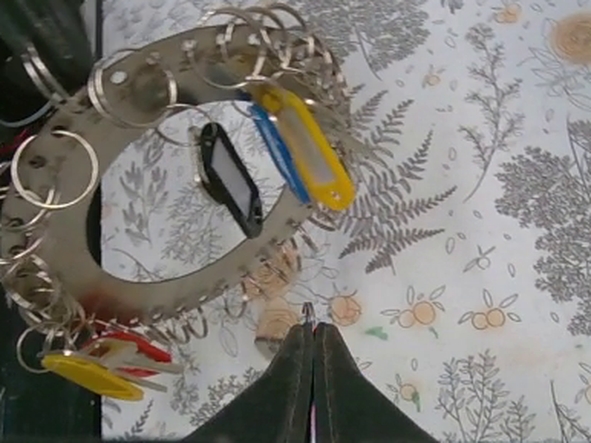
Along the camera's viewing axis, the surface at (412, 108) is 38.1 cm out.
Along the camera's viewing axis, the surface at (20, 204) is 17.7 cm out.
Along the camera's viewing axis, the surface at (493, 275) is 31.2 cm out.
Along the camera's viewing axis, the surface at (363, 141) is 38.0 cm out.
Along the camera's viewing axis, the surface at (31, 276) is 19.5 cm out.
